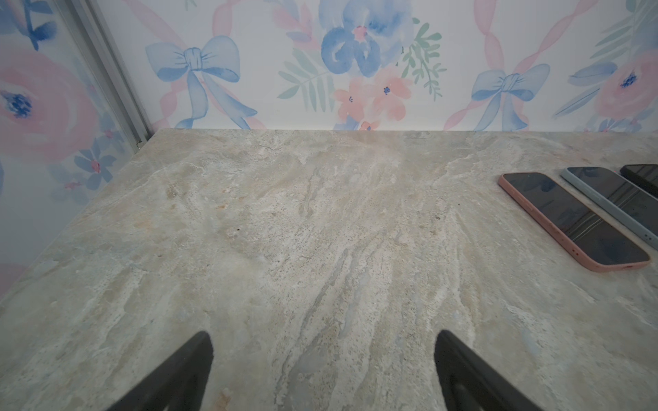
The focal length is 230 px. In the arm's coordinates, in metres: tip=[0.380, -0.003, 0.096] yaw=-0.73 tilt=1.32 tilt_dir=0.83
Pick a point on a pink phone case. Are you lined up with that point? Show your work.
Pink phone case: at (588, 263)
Spot straight below the gripper: (319, 401)
Error right in the picture ≈ 0.276 m
Error up in the picture ≈ 0.103 m
Picture right, in the arm's axes = (cos(yaw), sin(yaw)) = (cos(-0.73), sin(-0.73)) = (0.745, -0.667)
Picture up, in the arm's axes = (-sin(yaw), cos(yaw)) = (0.667, 0.745)
Move = error right × picture right + error up × picture up = 0.276 × (0.745, -0.667) + 0.103 × (0.667, 0.745) = (0.274, -0.107) m
New position = tip + move = (0.380, -0.003) + (0.274, -0.107) = (0.654, -0.110) m
Distance to move = √(0.274² + (-0.107)²) = 0.294 m
Lined up (within 0.02 m)? 0.294 ≥ 0.02, so no
